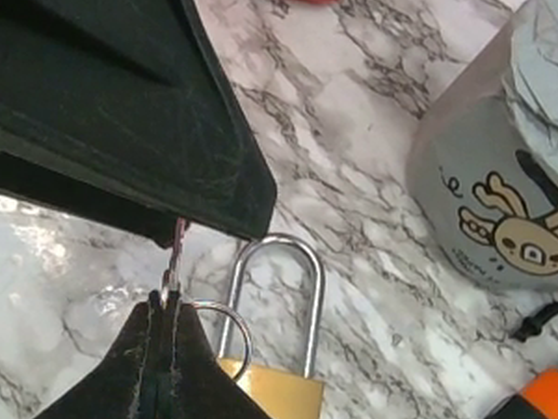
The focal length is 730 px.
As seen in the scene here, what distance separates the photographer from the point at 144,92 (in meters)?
0.138

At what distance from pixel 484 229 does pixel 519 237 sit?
0.057ft

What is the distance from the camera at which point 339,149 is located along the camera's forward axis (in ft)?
1.322

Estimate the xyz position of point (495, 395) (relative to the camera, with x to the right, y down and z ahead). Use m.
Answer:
(0.104, 0.090, 0.364)

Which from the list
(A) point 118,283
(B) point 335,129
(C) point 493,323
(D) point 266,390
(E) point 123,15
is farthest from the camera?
(B) point 335,129

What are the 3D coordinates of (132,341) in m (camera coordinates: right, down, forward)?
(-0.024, 0.022, 0.119)

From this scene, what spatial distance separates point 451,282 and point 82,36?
0.958ft

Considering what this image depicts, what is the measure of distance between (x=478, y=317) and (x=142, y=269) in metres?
0.171

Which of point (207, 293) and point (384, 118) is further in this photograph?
point (384, 118)

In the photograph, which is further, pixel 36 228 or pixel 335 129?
pixel 335 129

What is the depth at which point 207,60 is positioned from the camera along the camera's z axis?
0.144 m

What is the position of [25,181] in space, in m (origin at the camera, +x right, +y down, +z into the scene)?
(-0.066, -0.007, 0.184)

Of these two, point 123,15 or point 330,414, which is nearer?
point 123,15

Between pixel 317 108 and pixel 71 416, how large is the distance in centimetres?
33.7

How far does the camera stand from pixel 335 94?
417 millimetres

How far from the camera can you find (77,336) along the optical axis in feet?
1.105

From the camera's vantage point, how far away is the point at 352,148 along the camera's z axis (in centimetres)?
40.5

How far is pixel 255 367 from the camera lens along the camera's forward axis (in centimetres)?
33.1

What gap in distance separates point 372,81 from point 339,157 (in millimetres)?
55

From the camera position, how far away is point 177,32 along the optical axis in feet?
0.467

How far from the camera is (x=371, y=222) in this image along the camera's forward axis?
15.33 inches

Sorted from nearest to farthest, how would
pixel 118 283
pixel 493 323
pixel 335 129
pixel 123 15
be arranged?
pixel 123 15 → pixel 118 283 → pixel 493 323 → pixel 335 129

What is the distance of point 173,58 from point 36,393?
23.2 centimetres
